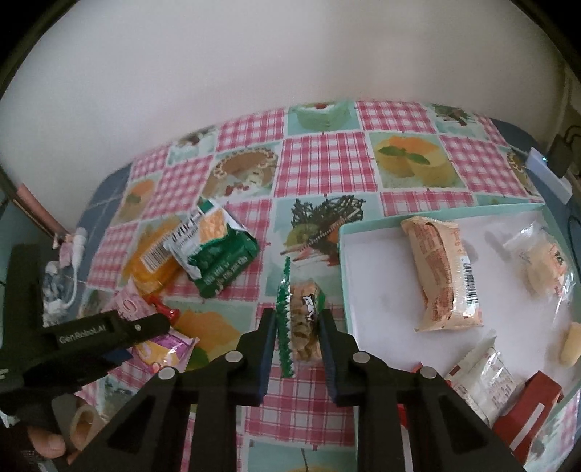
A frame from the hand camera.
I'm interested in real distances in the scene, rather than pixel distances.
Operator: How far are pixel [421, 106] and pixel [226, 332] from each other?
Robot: around 45.2cm
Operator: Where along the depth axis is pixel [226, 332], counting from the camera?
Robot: around 19.3cm
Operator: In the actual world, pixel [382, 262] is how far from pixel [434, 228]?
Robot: around 5.7cm
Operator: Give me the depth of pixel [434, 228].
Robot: around 15.0cm
